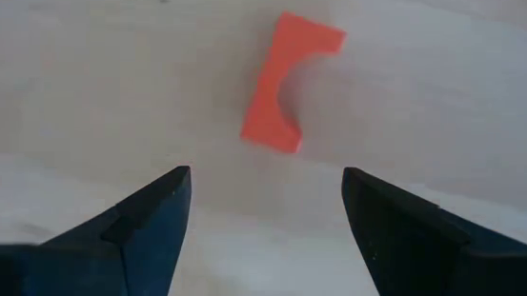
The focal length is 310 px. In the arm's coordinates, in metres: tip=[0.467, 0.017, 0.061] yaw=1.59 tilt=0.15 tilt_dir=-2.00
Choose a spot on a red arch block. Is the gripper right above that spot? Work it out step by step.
Red arch block: at (304, 37)
Going straight down, the gripper lands at: (274, 141)
Gap right in the image ≈ 0.012 m
Gap up in the image ≈ 0.048 m
Image right, in the arm's axes = (cos(yaw), sin(yaw)) = (cos(1.59), sin(1.59)) = (-0.019, 1.000)
Image up, in the arm's axes = (-sin(yaw), cos(yaw)) = (-1.000, -0.019)
Move = gap right × image right + gap up × image up = 0.012 × (-0.019, 1.000) + 0.048 × (-1.000, -0.019) = (-0.048, 0.011) m
New position = tip + move = (0.467, 0.017) + (-0.048, 0.011) = (0.419, 0.028) m
Length of the move = √((-0.048)² + 0.011²) = 0.049 m
Lined up (within 0.02 m)? 0.049 ≥ 0.02, so no
